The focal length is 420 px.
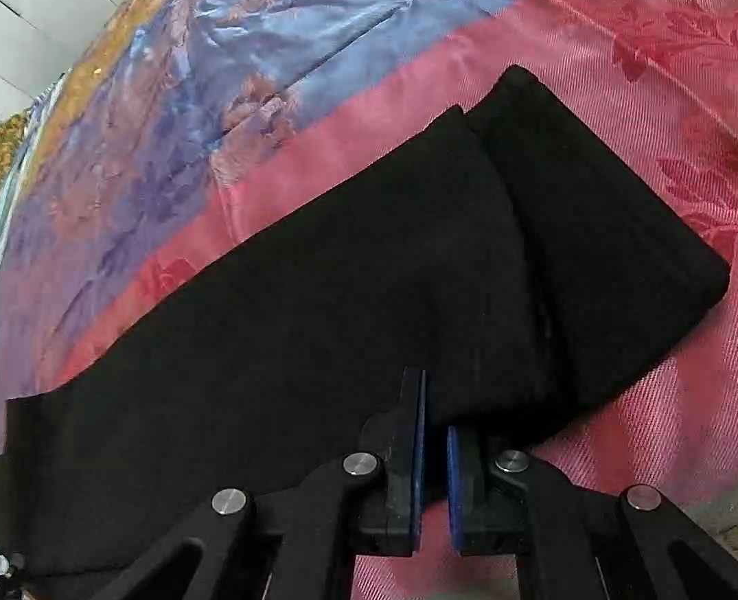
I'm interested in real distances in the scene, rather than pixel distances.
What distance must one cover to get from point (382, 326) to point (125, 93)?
0.596 metres

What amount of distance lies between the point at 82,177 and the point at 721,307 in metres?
0.685

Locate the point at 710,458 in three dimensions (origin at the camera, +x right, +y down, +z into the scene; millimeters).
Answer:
(101, 52, 91)

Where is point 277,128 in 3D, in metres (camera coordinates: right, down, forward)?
(-0.062, -0.109, 0.254)

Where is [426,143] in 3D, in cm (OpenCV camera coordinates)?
(2.3, -6.5, 16.7)

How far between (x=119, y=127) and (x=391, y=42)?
1.411 feet

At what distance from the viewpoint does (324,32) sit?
0.263 m

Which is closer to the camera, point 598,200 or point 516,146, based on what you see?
point 598,200

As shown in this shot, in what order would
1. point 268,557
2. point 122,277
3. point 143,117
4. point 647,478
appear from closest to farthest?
point 268,557, point 647,478, point 122,277, point 143,117

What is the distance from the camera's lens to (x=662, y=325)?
0.332 feet

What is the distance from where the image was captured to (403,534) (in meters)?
0.066

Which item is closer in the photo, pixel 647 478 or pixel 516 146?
pixel 647 478

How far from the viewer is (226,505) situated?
0.069 metres

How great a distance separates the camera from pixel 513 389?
0.372 feet

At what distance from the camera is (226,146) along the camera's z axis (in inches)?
11.08

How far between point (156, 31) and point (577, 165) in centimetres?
71.5

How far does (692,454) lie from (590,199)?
0.092 m

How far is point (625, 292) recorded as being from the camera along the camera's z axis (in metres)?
0.110

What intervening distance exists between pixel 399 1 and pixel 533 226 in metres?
0.199

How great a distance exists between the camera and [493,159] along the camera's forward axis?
0.509ft

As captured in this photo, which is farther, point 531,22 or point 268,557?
point 531,22

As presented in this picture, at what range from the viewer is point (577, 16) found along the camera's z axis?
0.151 m

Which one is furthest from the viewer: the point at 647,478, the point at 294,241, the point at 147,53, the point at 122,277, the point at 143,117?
the point at 147,53
